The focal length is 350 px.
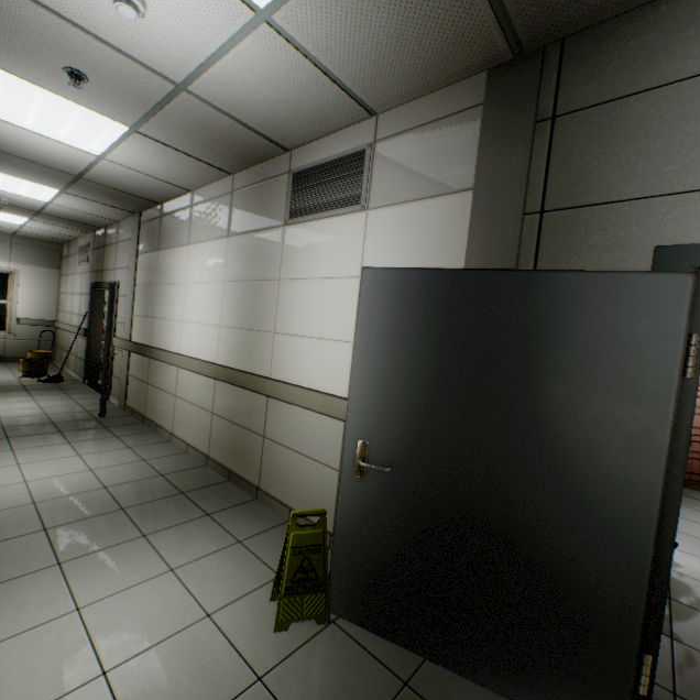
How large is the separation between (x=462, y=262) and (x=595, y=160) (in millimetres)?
772

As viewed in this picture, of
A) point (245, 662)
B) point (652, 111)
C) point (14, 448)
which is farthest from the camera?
point (14, 448)

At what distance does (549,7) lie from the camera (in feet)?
5.40

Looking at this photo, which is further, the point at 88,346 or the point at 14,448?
the point at 88,346

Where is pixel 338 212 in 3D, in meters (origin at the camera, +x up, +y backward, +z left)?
(1.10, -2.83, 0.09)

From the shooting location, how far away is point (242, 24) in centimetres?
193

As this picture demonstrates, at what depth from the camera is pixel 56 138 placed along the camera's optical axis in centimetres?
349

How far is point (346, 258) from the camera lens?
9.07 feet

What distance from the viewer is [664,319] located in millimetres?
1429

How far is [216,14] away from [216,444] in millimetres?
3616

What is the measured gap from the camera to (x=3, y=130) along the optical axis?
345 cm

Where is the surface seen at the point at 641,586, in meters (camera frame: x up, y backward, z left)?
(-0.98, -1.46, -1.21)

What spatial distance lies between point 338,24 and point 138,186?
386cm

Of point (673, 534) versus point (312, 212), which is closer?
point (673, 534)

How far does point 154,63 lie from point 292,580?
333 centimetres

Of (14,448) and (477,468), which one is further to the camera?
(14,448)

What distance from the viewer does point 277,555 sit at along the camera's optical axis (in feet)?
8.50

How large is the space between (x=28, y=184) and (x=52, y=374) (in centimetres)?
502

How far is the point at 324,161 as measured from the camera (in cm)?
296

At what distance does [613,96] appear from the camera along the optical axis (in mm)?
1669

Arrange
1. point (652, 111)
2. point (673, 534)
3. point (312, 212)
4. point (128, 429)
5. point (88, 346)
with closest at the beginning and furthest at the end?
point (673, 534), point (652, 111), point (312, 212), point (128, 429), point (88, 346)

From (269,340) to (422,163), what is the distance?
2.00 metres

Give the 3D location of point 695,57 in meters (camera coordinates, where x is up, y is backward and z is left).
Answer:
(1.24, -1.49, -1.46)
